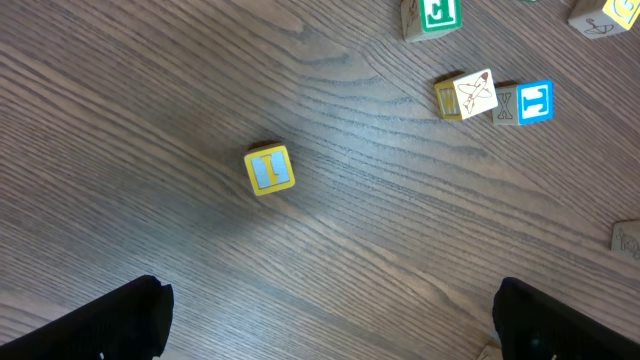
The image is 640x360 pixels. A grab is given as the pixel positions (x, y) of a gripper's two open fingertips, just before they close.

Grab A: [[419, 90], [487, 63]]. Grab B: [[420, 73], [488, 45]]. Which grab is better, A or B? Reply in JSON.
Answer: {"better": "A", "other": "slips"}

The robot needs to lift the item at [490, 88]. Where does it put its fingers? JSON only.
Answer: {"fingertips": [[447, 57], [467, 130]]}

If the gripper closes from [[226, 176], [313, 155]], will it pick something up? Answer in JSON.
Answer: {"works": true}

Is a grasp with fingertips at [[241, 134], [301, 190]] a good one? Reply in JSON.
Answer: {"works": true}

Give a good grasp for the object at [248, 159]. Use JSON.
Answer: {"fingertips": [[236, 174], [303, 156]]}

